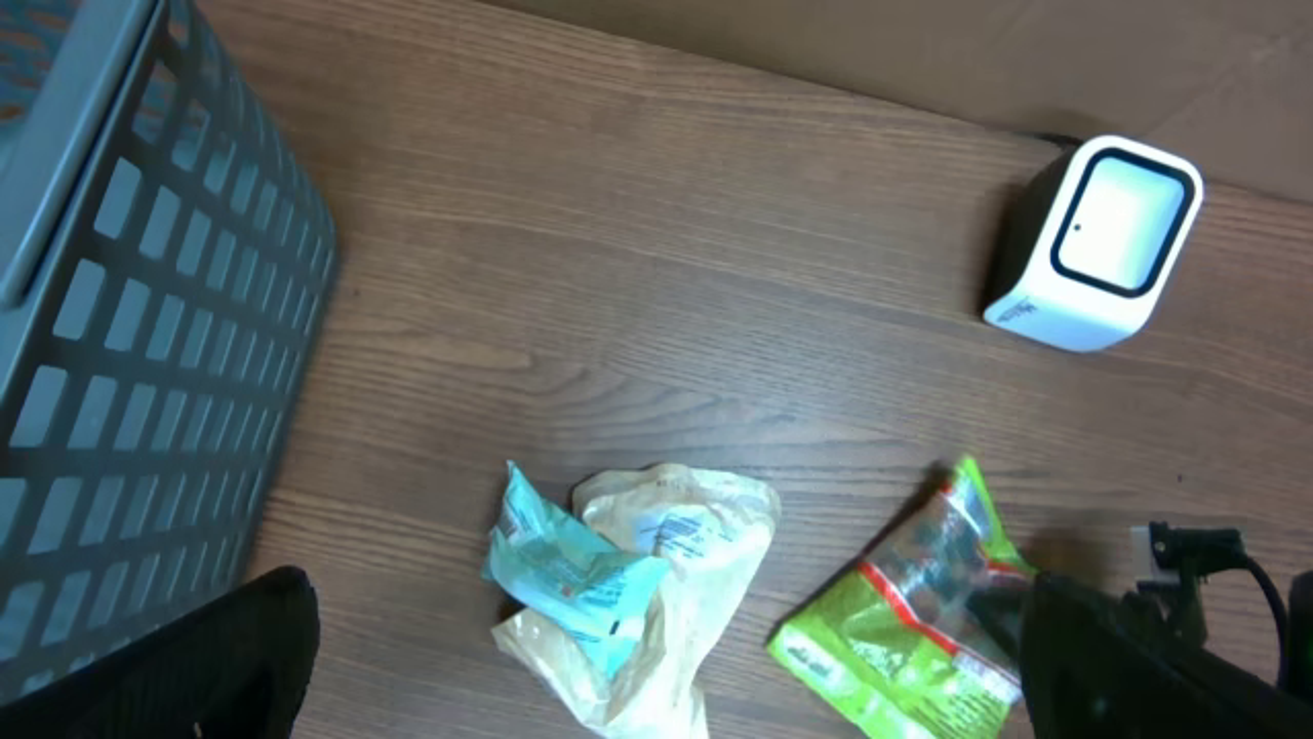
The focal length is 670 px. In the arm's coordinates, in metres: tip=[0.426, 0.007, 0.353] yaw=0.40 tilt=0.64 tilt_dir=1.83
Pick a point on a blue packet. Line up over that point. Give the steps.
Blue packet: at (563, 571)
Spot straight below the gripper: (602, 516)
Gap right in the picture ≈ -0.022 m
Gap up in the picture ≈ -0.030 m
Picture right, in the arm's axes = (cos(yaw), sin(yaw)) = (cos(0.40), sin(0.40)) = (0.921, 0.389)
Picture up, in the arm's axes = (-sin(yaw), cos(yaw)) = (-0.389, 0.921)
Move = gap right × picture right + gap up × picture up = -0.022 × (0.921, 0.389) + (-0.030) × (-0.389, 0.921) = (-0.009, -0.036) m
New position = tip + move = (0.426, 0.007) + (-0.009, -0.036) = (0.417, -0.029) m
Length of the move = √((-0.009)² + (-0.036)²) = 0.037 m
Lined up before moving (within 0.02 m)? 0.037 ≥ 0.02, so no
